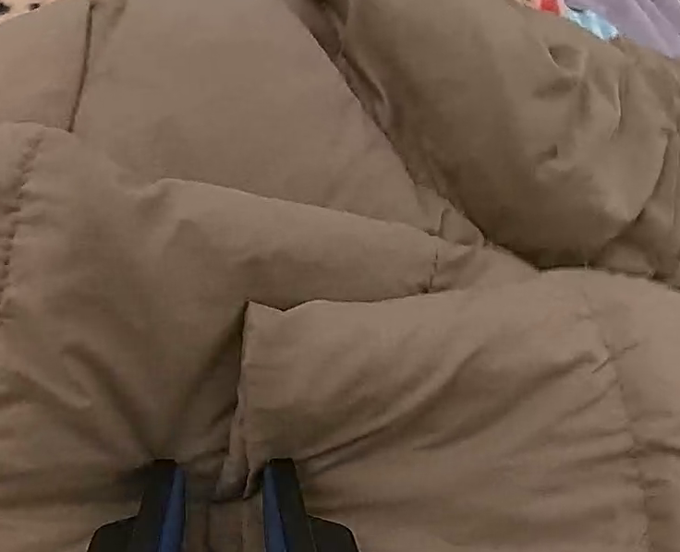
the spot at (249,223) z distance from camera	11.3 centimeters
distance camera to the spot at (313,99)	14.2 centimeters
the tan quilted puffer jacket @ (54,293) distance from viewpoint	9.5 centimeters
lens-to-spot at (617,75) distance	19.0 centimeters
camera range to the spot at (555,403)	12.1 centimeters
the spot at (210,415) z-depth	11.0 centimeters
